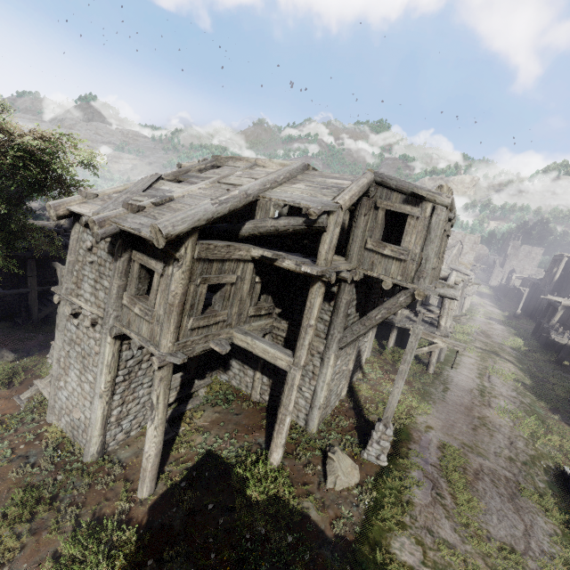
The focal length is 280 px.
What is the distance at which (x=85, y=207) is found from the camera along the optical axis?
26.7 ft

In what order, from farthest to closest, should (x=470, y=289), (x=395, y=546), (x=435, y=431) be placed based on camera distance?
1. (x=470, y=289)
2. (x=435, y=431)
3. (x=395, y=546)

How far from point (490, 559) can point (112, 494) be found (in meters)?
9.91

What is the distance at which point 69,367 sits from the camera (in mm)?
9344

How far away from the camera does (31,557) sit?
6.44m

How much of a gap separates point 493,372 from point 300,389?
1472 cm

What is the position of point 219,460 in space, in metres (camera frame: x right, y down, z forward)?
(-2.04, 5.45, 8.88)

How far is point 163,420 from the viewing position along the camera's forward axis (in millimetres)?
7480

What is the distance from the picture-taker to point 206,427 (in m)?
10.2

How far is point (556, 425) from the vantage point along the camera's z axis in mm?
13664

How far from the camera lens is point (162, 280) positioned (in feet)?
23.6

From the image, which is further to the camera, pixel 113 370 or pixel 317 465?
pixel 317 465

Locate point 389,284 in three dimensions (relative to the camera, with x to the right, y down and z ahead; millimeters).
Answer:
(3247, -14, 8844)

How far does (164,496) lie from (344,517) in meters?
4.93

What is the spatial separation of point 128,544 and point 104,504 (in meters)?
1.45

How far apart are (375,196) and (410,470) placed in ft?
29.2

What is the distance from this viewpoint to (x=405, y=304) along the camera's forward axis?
869cm

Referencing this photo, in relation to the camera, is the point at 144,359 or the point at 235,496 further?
the point at 144,359

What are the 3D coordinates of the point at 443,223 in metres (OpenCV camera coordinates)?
(4.51, -1.74, 8.13)

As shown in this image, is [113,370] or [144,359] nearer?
[113,370]

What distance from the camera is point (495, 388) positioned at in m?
15.7

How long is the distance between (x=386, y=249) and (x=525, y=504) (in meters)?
8.87

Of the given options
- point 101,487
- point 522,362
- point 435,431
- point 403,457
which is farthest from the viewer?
point 522,362
